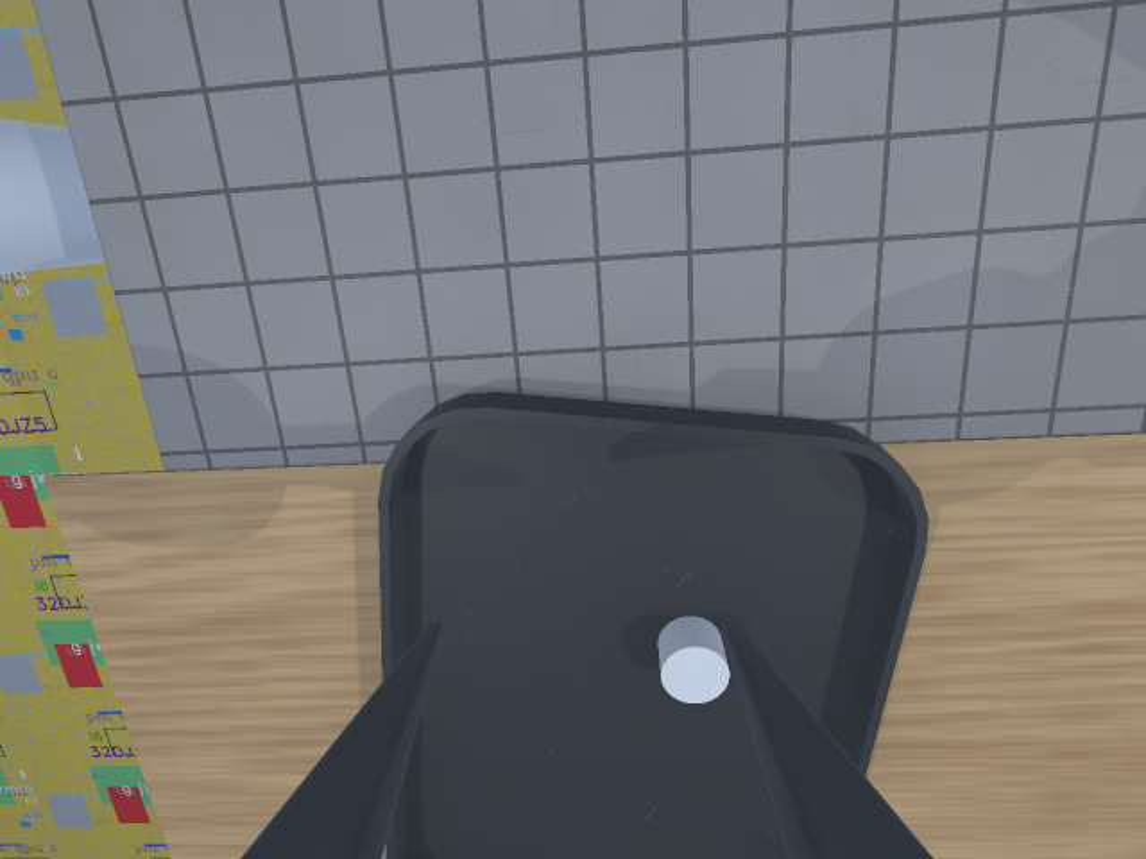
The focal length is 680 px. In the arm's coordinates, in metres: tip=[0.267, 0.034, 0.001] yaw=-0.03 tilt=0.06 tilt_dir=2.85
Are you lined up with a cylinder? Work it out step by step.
Cylinder: at (692, 661)
Spot straight below the gripper: (593, 494)
Error right in the image ≈ 0.039 m
Error up in the image ≈ -0.062 m
Image right, in the arm's axes = (cos(yaw), sin(yaw)) = (cos(-0.03), sin(-0.03)) = (1.000, -0.030)
Image up, in the arm's axes = (-sin(yaw), cos(yaw)) = (0.030, 1.000)
Move = error right × image right + error up × image up = 0.039 × (1.000, -0.030) + (-0.062) × (0.030, 1.000) = (0.037, -0.063) m
New position = tip + move = (0.267, 0.034) + (0.037, -0.063) = (0.304, -0.029) m
Distance to move = √(0.037² + (-0.063)²) = 0.073 m
Lined up (within 0.02 m)? 0.073 ≥ 0.02, so no
